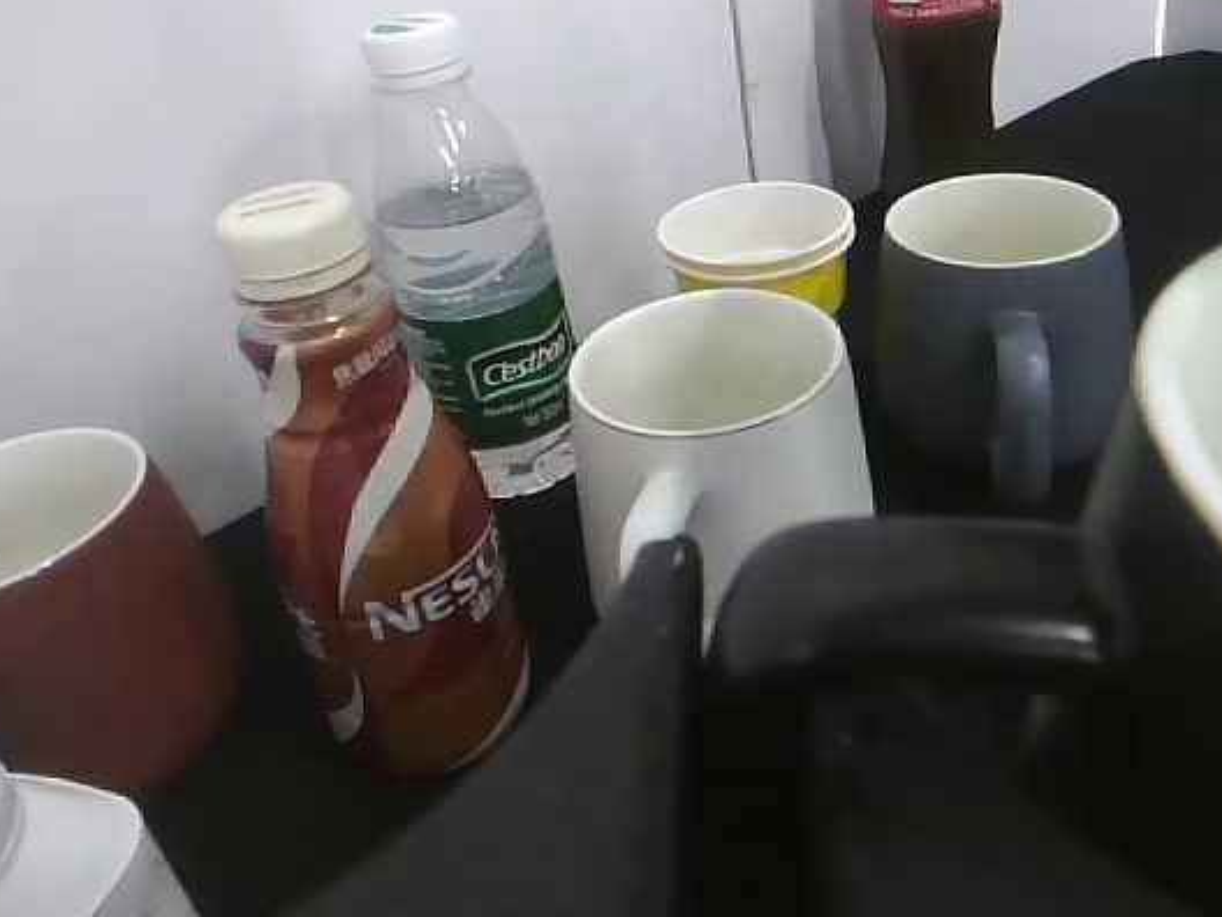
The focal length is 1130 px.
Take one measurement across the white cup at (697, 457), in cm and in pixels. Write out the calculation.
Physical span ≈ 7.9 cm
Edges: (580, 474), (862, 434)
Apparent span = √((862 - 580)² + (474 - 434)²) = 285 px
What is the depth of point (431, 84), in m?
0.36
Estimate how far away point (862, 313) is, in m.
0.48
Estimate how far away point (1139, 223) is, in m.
0.53
